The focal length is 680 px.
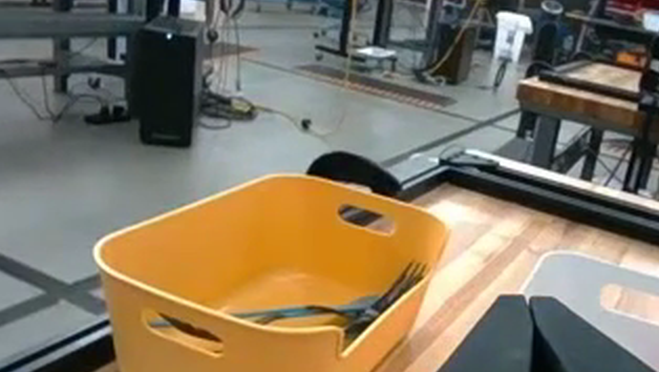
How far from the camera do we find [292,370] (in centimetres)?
33.5

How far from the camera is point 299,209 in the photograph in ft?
1.720

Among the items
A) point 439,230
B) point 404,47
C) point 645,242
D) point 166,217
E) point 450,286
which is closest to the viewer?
point 166,217

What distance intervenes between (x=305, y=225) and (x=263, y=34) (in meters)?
5.779

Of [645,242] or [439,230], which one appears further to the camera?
[645,242]

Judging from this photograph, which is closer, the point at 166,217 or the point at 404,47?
the point at 166,217

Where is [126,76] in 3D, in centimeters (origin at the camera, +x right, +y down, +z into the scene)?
(-103.1, -57.0, 388.7)

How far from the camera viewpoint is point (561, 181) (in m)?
0.846

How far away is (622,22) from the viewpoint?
3206 millimetres

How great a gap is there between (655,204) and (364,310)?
0.540 metres

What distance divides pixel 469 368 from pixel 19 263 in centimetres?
250.8

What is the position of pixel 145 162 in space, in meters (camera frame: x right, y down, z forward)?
(-0.840, -0.105, 3.469)

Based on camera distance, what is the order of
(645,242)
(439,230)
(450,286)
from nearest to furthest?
(439,230) → (450,286) → (645,242)

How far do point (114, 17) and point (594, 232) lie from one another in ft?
11.954

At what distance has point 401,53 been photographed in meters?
6.104

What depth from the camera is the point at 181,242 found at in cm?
43.9

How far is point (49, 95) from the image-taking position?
421.8 centimetres

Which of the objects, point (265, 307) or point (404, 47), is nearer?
point (265, 307)

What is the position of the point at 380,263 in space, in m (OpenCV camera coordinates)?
(0.039, 0.057, 0.502)

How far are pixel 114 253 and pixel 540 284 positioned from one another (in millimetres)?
247

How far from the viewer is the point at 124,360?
0.378 meters

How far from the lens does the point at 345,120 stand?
4.478m

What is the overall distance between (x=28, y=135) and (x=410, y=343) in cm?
349.2
